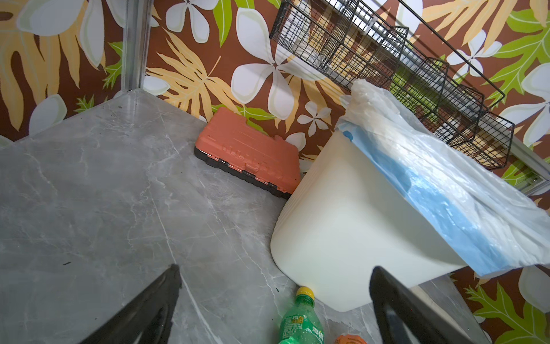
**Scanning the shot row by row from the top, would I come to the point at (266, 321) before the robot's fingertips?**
No.

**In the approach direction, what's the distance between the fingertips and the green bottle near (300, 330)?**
7.6 cm more.

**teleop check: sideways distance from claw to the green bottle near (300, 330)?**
It's 3.7 cm to the right.

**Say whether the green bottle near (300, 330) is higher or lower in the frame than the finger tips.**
In the frame, the green bottle near (300, 330) appears lower than the finger tips.

